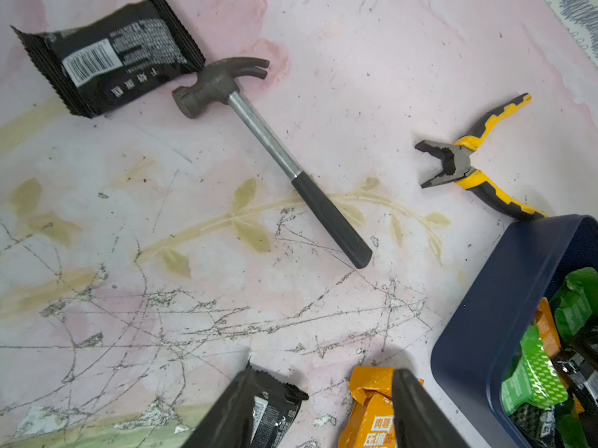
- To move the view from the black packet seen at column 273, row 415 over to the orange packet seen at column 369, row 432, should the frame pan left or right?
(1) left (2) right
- 2
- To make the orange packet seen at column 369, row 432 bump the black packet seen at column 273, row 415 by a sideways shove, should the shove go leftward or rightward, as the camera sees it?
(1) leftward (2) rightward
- 1
